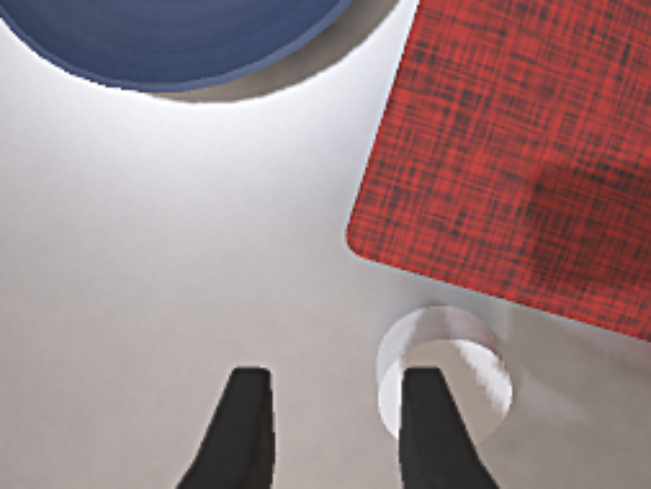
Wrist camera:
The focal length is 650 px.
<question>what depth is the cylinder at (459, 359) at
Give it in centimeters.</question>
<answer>22.8 centimeters.</answer>
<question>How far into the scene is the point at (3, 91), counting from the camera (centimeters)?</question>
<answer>23.7 centimeters.</answer>
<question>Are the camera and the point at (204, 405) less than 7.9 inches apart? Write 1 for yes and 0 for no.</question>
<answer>0</answer>
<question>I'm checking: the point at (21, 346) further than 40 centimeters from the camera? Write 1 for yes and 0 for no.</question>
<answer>0</answer>
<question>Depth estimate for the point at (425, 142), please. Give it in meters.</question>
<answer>0.234 meters.</answer>
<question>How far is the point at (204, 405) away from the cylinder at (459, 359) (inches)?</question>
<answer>4.6 inches.</answer>
